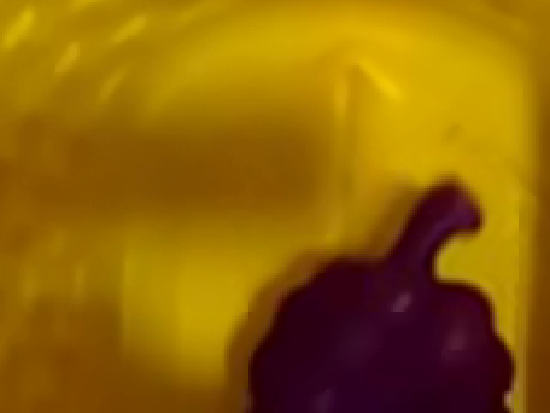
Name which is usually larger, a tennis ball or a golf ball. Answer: A tennis ball
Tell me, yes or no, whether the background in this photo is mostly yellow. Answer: Yes, mostly yellow
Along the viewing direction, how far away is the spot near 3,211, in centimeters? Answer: 22.9 centimetres
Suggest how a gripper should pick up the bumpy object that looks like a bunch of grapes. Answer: Grip its wide body gently
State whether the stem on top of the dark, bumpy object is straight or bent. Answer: The stem is bent, curving over to the right at its tip.
